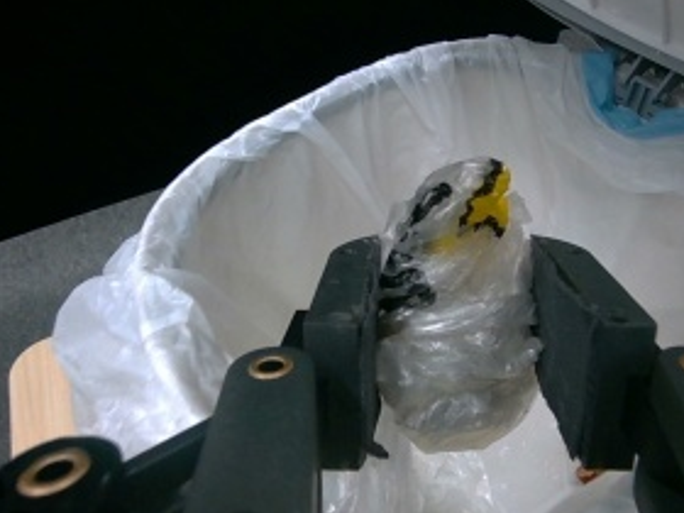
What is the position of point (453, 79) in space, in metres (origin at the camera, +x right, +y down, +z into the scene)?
(0.052, -0.082, 0.239)

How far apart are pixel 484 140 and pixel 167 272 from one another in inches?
6.56

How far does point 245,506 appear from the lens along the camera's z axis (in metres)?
0.051

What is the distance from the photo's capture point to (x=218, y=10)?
827 mm

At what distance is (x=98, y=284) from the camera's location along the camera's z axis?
7.00 inches

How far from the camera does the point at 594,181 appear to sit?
21.4 cm

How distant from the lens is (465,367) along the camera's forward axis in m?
0.089

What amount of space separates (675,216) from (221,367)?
17.5 cm

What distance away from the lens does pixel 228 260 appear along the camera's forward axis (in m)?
0.226

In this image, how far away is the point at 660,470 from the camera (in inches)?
2.56

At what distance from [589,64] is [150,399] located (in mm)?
200

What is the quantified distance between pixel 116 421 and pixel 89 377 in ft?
0.088

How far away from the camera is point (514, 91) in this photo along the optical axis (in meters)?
0.233

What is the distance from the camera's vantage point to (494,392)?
8.8 centimetres

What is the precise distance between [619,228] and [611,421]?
184 mm

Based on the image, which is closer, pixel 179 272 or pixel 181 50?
pixel 179 272

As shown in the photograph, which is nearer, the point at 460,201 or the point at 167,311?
the point at 460,201

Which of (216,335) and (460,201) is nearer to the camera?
(460,201)

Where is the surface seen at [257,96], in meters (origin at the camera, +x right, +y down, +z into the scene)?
(-0.146, -0.286, 0.966)

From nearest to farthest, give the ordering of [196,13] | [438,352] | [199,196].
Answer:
[438,352], [199,196], [196,13]

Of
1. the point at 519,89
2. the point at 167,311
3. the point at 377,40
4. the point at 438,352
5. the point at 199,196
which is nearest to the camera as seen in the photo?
the point at 438,352

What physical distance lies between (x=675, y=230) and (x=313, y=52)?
80.4cm

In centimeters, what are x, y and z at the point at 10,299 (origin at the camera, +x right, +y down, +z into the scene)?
(-75.2, 9.7, 132.3)
